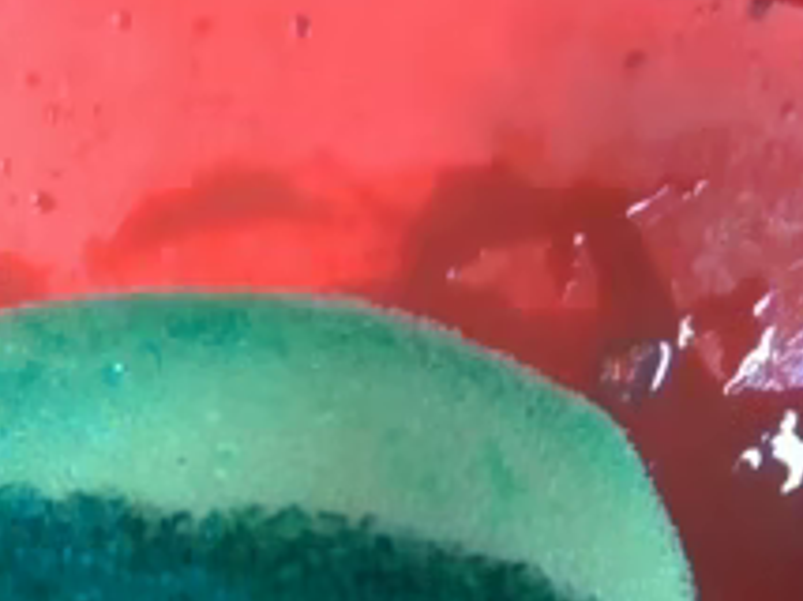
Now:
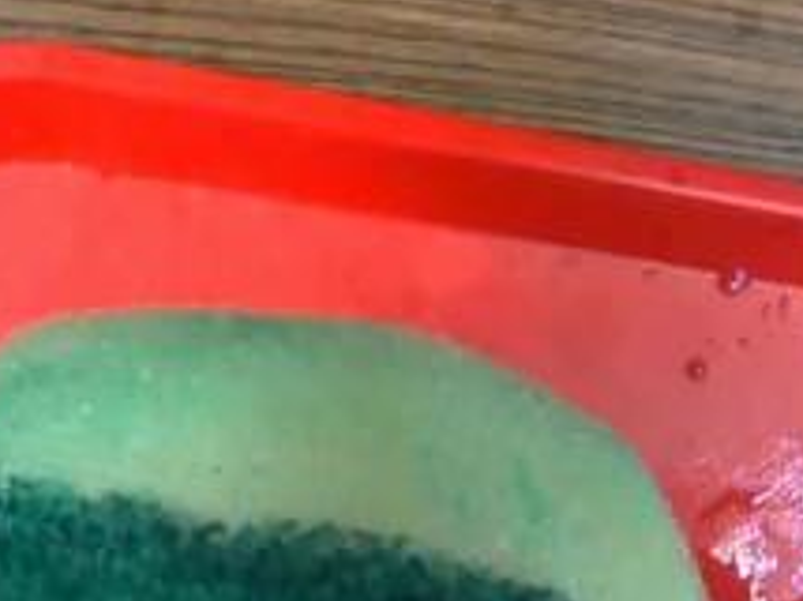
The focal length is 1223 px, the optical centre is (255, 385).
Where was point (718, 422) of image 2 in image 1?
[654, 114]
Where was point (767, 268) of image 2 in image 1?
out of view
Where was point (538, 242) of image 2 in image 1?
out of view
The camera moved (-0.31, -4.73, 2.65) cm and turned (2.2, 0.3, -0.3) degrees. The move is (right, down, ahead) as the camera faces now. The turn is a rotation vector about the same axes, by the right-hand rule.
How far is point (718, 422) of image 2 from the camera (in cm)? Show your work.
Match in image 1: (654, 114)
Lens distortion: small
Without the rotation = (654, 114) rotated by (-2.2, -0.3, 0.3) degrees = (645, 165)
Disparity in y = 165 - 422 = -257 px
Pixels from centre = 165 - 385 = -220 px
Depth = (focal length · move down - pixels from centre · move ahead) / disparity = (1223 · (-4.73) - (-220) · 2.65) / (-257) = (-5784.79 - (-583)) / (-257) = -5201.79 / (-257) = 20.2 cm
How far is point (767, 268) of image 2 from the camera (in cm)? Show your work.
Match in image 1: out of view, so can't triangulate
Estimated depth ≈ 19.4 cm
